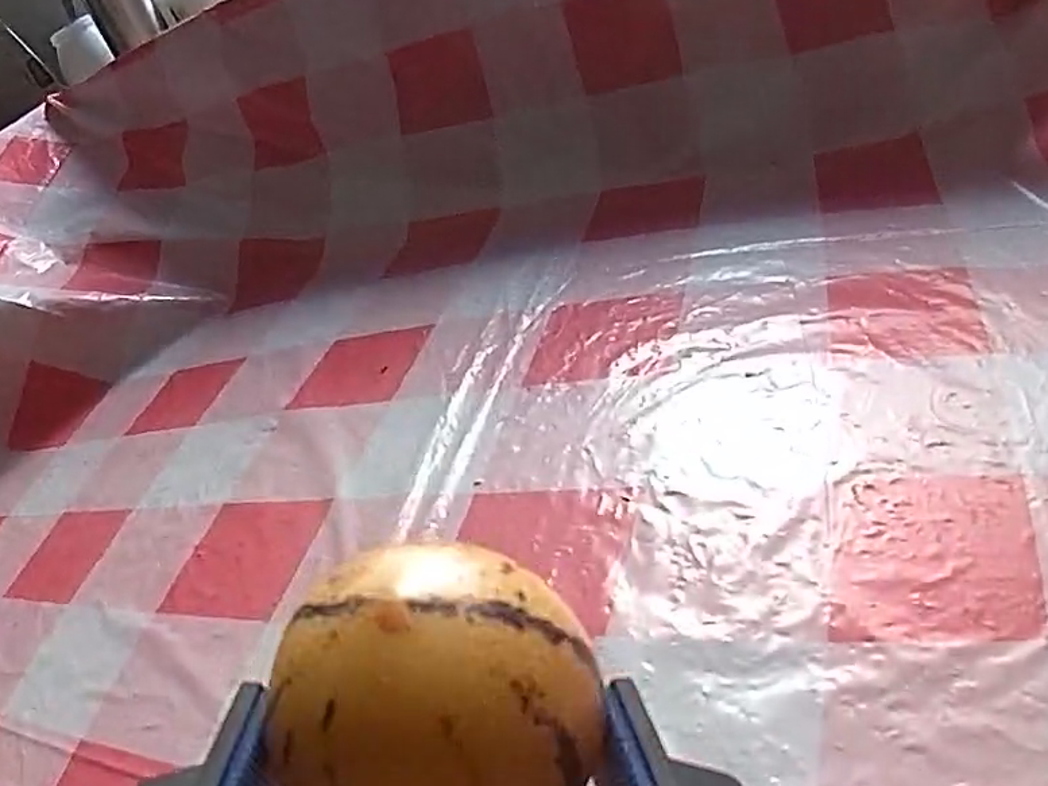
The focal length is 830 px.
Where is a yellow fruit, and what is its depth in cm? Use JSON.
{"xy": [432, 721], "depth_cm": 9.6}
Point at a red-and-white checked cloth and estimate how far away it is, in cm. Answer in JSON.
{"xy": [956, 278], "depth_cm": 25.8}
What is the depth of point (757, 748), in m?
0.17
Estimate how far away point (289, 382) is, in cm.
38.8
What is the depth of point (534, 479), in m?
0.27
